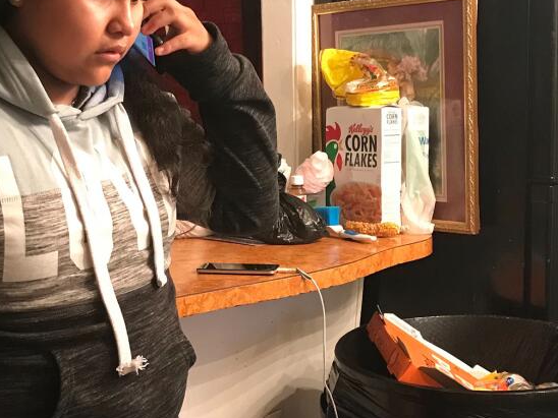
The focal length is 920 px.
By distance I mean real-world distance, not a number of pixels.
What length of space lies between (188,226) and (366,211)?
0.42 metres

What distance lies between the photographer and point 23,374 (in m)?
0.92

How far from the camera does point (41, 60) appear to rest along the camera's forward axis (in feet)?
3.21

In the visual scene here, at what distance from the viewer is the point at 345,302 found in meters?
2.50

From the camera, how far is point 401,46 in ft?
7.67

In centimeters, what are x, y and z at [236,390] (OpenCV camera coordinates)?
(-10, 43, 218)

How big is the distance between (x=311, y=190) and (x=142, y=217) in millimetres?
1162

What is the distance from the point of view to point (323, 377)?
8.06 ft

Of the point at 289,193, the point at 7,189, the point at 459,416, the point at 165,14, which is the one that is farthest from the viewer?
the point at 289,193

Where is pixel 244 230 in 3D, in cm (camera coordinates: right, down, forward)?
(-5, 3, 141)

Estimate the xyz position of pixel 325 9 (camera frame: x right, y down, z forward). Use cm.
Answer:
(11, -51, 238)

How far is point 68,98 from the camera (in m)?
1.02

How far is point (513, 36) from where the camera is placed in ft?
7.25

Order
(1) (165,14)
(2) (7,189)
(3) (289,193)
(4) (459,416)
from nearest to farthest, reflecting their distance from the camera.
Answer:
(2) (7,189) < (1) (165,14) < (4) (459,416) < (3) (289,193)

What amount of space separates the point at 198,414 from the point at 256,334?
245 millimetres

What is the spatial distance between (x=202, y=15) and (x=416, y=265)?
8.46 feet

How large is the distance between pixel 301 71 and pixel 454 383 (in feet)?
3.17

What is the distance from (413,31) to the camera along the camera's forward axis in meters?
2.32

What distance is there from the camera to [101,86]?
3.55 ft

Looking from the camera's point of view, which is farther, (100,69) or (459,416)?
(459,416)

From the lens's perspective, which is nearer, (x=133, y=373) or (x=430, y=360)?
(x=133, y=373)

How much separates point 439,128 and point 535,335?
551 mm

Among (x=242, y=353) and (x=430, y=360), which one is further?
(x=242, y=353)
